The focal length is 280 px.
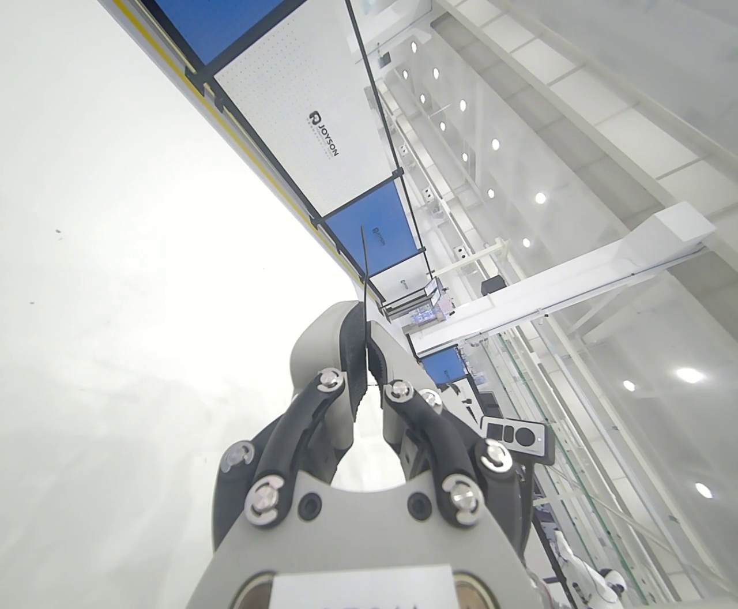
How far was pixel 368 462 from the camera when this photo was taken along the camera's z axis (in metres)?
0.409

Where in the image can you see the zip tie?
(364,259)

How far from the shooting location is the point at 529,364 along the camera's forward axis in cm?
493.7

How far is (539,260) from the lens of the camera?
169.14 inches

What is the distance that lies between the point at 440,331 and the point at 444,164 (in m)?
3.779

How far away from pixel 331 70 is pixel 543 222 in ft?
12.158

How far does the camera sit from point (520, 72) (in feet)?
10.710

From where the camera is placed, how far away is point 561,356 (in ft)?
14.732

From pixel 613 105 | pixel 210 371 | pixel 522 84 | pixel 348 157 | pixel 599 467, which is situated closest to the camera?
pixel 210 371

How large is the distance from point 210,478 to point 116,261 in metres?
0.158

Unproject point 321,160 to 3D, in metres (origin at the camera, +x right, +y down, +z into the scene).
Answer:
(-0.334, -1.301, 2.155)

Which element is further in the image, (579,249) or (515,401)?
(515,401)

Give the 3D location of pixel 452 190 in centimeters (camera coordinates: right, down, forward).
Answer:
(185.6, -263.9, 538.0)

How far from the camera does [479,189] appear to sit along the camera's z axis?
507.0 cm

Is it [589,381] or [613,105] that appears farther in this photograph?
[589,381]

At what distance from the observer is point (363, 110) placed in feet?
6.192

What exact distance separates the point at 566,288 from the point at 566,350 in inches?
83.48

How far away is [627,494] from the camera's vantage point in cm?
371.0
